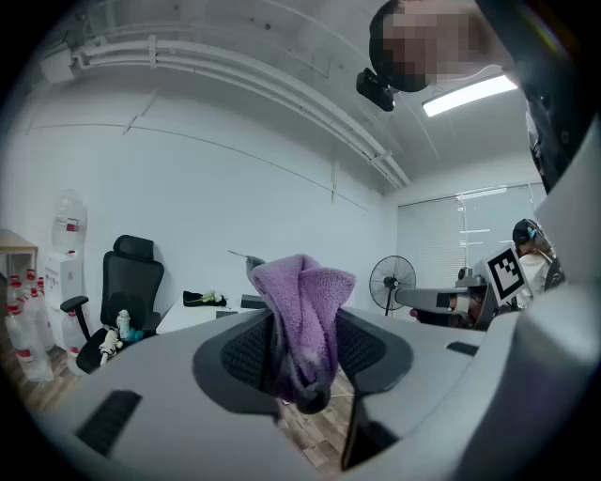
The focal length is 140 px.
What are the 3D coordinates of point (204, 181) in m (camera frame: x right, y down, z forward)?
(-0.860, -0.523, 1.060)

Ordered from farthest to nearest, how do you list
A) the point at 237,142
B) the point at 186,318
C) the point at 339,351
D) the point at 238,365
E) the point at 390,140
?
the point at 390,140
the point at 237,142
the point at 186,318
the point at 339,351
the point at 238,365

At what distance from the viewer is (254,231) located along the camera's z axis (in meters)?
1.286

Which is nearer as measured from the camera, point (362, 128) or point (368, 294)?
point (362, 128)

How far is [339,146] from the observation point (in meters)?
1.967

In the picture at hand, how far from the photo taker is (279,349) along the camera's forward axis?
90 mm

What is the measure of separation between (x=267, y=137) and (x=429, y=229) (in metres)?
2.600

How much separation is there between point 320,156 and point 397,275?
2034mm

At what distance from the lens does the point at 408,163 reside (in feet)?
6.901

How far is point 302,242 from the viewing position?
60.94 inches

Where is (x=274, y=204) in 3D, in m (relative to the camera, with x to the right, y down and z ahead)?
(-0.269, -0.369, 1.398)

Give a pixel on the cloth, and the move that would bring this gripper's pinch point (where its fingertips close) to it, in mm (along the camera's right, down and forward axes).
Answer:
(305, 309), offset (-5, -5, -17)

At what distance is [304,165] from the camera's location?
161.0 cm

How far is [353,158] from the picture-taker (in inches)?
83.72

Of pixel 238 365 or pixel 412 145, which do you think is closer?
pixel 238 365

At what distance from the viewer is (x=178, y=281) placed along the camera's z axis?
0.934 meters

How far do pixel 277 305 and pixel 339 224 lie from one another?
1.853 m

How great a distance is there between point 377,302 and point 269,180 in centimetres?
226.2
